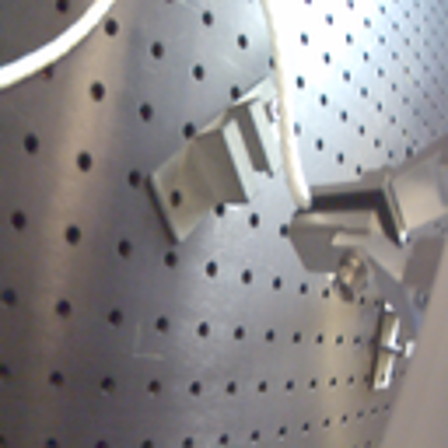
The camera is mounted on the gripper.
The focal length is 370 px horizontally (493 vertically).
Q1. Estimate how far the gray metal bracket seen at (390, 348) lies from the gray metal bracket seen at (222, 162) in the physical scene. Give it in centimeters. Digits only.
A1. 21.0

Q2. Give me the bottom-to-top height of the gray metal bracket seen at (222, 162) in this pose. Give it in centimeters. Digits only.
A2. 2.8

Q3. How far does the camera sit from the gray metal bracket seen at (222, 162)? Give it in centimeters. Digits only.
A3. 17.0

